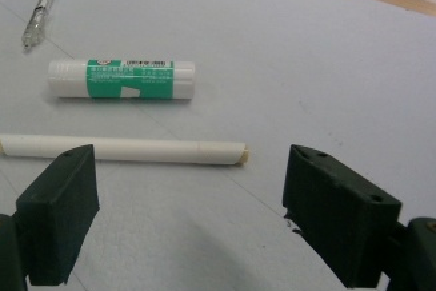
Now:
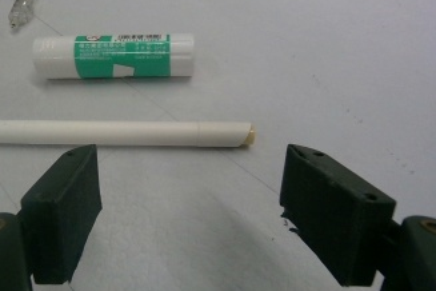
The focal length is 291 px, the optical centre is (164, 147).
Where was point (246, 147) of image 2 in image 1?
[240, 165]
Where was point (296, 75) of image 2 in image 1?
[285, 101]
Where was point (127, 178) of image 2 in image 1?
[133, 190]
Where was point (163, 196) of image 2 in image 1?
[166, 207]
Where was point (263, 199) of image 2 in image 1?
[255, 211]
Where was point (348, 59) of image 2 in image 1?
[330, 88]
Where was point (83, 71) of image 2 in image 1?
[93, 92]
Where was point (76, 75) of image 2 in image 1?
[87, 95]
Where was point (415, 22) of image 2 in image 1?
[387, 57]
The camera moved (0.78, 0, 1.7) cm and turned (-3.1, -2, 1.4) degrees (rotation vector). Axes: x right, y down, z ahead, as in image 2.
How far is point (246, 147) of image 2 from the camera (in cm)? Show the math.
Match in image 1: (240, 165)
Lens distortion: small
With the camera's turn undone = (240, 165) rotated by (3.1, 2, -1.4) degrees = (251, 147)
Disparity in x = 251 − 246 = 5 px, too small to triangulate
Estimated depth ≈ 15.5 cm
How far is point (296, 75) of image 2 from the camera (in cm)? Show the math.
Match in image 1: (285, 101)
Lens distortion: small
With the camera's turn undone = (285, 101) rotated by (3.1, 2, -1.4) degrees = (297, 81)
Disparity in y = 81 − 75 = 6 px, too small to triangulate
Estimated depth ≈ 18.6 cm
